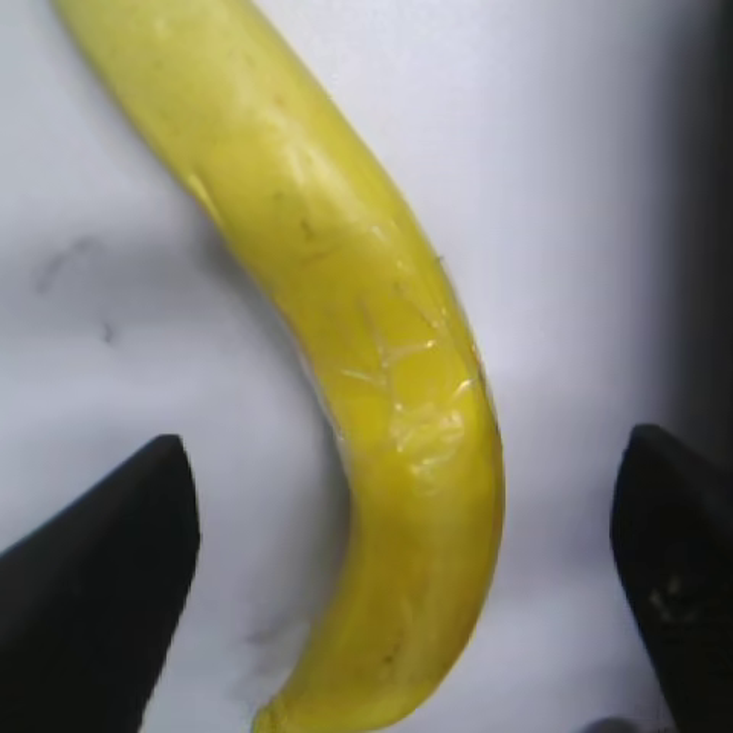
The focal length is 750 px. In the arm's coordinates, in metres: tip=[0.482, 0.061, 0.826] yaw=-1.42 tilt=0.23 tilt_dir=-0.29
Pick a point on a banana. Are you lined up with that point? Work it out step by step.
Banana: pixel (203, 75)
Going straight down, the gripper lands at: (403, 469)
Offset right in the image ≈ -0.031 m
Offset up in the image ≈ 0.065 m
Image right, in the arm's axes = (cos(yaw), sin(yaw)) = (cos(-1.42), sin(-1.42)) = (0.150, -0.989)
Image up, in the arm's axes = (-sin(yaw), cos(yaw)) = (0.989, 0.150)
Move = offset right × image right + offset up × image up = -0.031 × (0.150, -0.989) + 0.065 × (0.989, 0.150) = (0.060, 0.040) m
New position = tip + move = (0.482, 0.061) + (0.060, 0.040) = (0.542, 0.101) m
Distance to move = √(0.060² + 0.040²) = 0.072 m
Lined up (within 0.02 m)? 0.072 ≥ 0.02, so no
